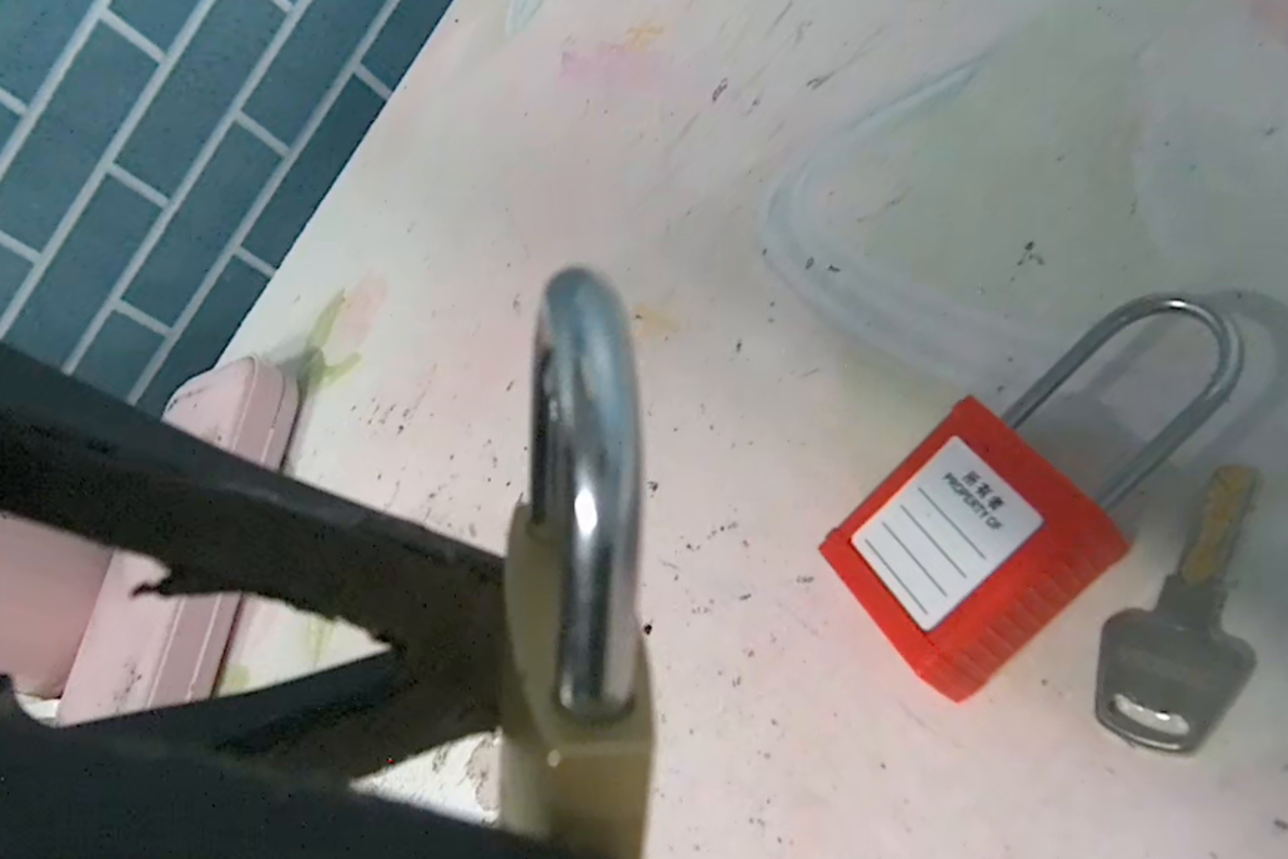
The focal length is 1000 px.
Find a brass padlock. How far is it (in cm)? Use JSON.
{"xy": [581, 699], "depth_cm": 7.0}
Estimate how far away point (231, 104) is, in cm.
57.3
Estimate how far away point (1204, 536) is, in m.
0.190
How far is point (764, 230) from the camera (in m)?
0.305
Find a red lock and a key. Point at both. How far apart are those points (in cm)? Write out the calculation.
Red lock: pixel (976, 539), depth ≈ 20.0 cm
Key: pixel (1173, 662), depth ≈ 18.5 cm
Offset in the image plane ≈ 3.6 cm
Depth offset = 20.0 - 18.5 = 1.5 cm
Total distance = √(offset in the image plane² + depth offset²) = √(3.6² + 1.5²) = 3.9 cm
